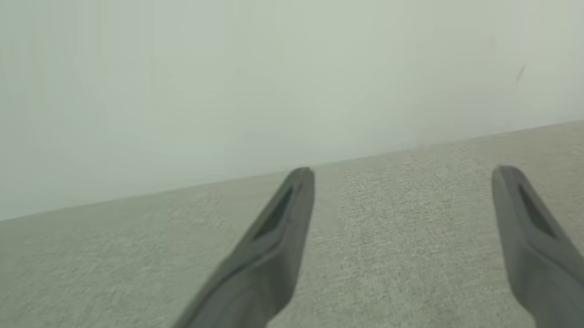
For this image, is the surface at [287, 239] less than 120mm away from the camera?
yes
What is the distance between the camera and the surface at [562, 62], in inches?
17.1in
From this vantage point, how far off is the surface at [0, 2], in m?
0.424m
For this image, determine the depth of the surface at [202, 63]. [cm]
44.0cm
